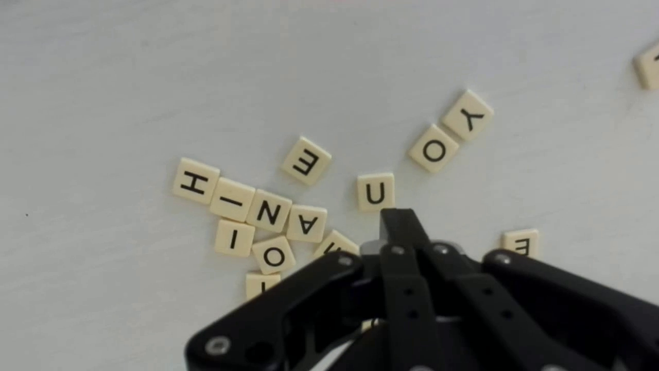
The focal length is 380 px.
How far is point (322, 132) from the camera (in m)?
0.178
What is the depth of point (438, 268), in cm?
11.7
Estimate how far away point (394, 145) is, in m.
0.183
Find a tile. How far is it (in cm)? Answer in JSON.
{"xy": [197, 175], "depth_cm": 17.6}
